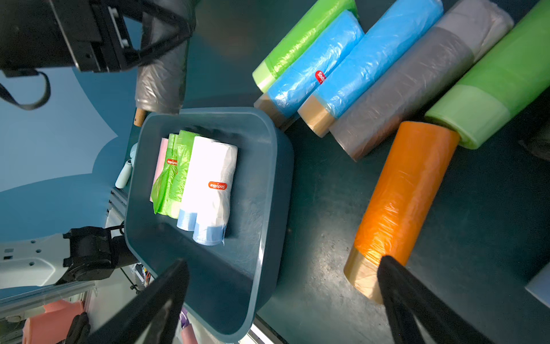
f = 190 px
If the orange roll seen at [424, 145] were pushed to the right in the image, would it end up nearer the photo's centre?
no
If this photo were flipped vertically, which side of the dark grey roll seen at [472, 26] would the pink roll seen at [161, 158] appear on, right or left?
left
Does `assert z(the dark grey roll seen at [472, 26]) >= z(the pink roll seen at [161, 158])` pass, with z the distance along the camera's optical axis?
no
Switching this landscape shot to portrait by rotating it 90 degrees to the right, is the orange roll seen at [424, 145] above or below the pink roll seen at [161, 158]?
below
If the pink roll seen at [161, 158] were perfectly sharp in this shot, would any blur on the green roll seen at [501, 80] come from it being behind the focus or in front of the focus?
in front of the focus
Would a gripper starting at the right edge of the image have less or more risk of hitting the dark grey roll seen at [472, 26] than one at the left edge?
more
